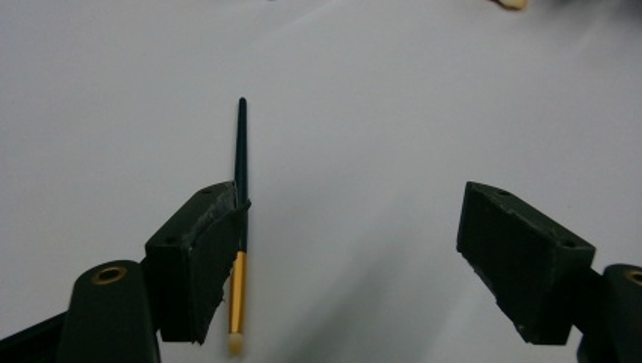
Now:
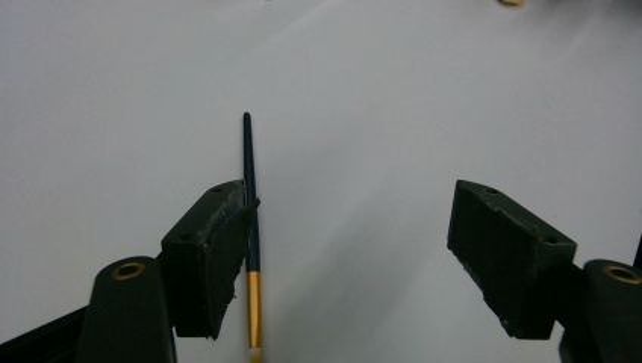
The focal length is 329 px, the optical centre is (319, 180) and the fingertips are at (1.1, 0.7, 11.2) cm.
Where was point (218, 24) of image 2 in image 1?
[218, 23]
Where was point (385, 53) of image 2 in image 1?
[386, 52]
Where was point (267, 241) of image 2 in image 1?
[257, 236]
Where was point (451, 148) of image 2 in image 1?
[455, 148]
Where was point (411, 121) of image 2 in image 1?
[412, 119]
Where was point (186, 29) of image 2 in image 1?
[186, 26]
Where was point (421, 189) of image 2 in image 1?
[424, 188]
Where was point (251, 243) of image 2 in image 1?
[241, 243]
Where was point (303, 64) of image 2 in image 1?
[302, 60]
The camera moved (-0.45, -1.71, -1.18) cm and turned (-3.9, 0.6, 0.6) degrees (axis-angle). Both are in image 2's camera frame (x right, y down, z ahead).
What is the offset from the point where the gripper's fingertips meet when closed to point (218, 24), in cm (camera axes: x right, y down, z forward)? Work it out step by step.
In image 1: (218, 23)
Lens distortion: small
Without the rotation = (218, 23) rotated by (3.9, -0.6, -0.6) degrees = (209, -5)
Parallax in y = -5 - 24 = -29 px
Pixels from centre = -5 - 180 = -185 px
Depth = (focal length * move down - pixels from centre * move ahead) / parallax = (329 * (-1.71) - (-185) * (-1.18)) / (-29) = (-562.59 - 218.3) / (-29) = -780.89 / (-29) = 26.9 cm
Right of the camera ≈ -8.3 cm
Down from the camera ≈ -12.9 cm
From the fingertips = (right, down, depth) - fingertips = (-8.3, -12.9, 26.9) - (1.1, 0.7, 11.2) = (-9.4, -13.6, 15.7) cm
If I closed now, would that point be between the fingertips? no
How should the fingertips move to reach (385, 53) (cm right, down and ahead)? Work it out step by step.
In image 1: (386, 52)
Lens distortion: small
Without the rotation = (386, 52) rotated by (3.9, -0.6, -0.6) degrees = (383, 25)
Parallax in y = 25 - 53 = -28 px
Pixels from centre = 25 - 180 = -155 px
Depth = (focal length * move down - pixels from centre * move ahead) / parallax = (329 * (-1.71) - (-155) * (-1.18)) / (-28) = (-562.59 - 182.9) / (-28) = -745.49 / (-28) = 26.6 cm
Right of the camera = (x - centre x) * depth / focal length = (385 - 319) * 26.6 / 329 = 5.3 cm
Down from the camera = (y - centre y) * depth / focal length = (53 - 180) * 26.6 / 329 = -10.3 cm
From the fingertips = (right, down, depth) - fingertips = (5.3, -10.3, 26.6) - (1.1, 0.7, 11.2) = (4.2, -11.0, 15.4) cm
If I closed now, would that point be between the fingertips? no
